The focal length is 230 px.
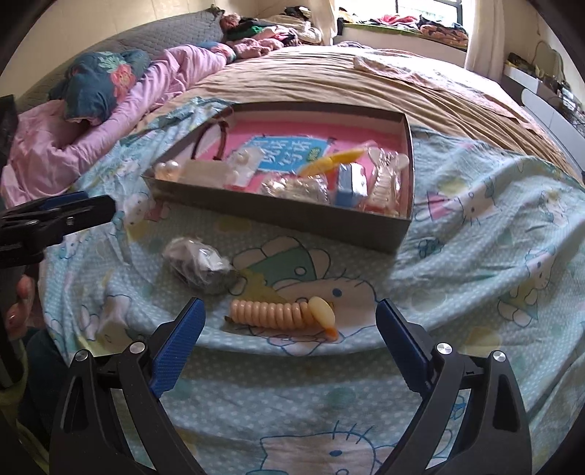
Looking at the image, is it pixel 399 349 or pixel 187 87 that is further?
pixel 187 87

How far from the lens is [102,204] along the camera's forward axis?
0.346ft

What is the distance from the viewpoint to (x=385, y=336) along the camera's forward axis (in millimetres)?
94

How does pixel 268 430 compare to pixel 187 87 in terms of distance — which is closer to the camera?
pixel 268 430

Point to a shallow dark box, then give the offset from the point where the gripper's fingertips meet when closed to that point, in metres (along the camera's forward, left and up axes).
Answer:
(292,223), offset (0.059, -0.001, 0.051)

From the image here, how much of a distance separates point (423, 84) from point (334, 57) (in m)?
0.538

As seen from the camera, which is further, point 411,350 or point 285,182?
point 285,182

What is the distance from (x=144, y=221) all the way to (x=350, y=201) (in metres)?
0.236

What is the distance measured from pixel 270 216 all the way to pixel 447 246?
159 mm

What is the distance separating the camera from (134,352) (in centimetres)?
6.1

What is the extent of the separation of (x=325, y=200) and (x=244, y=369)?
5.82 inches

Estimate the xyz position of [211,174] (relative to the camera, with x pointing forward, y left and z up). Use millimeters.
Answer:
(219, 83, 69)

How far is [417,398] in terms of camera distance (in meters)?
0.098

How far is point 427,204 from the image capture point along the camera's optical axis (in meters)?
0.192

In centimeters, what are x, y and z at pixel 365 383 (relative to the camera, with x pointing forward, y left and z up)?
(11.3, -4.6, -8.8)

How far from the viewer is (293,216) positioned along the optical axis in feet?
0.591

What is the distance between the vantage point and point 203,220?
22.1cm

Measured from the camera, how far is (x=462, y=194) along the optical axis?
178 millimetres

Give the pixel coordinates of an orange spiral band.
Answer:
[278, 314]
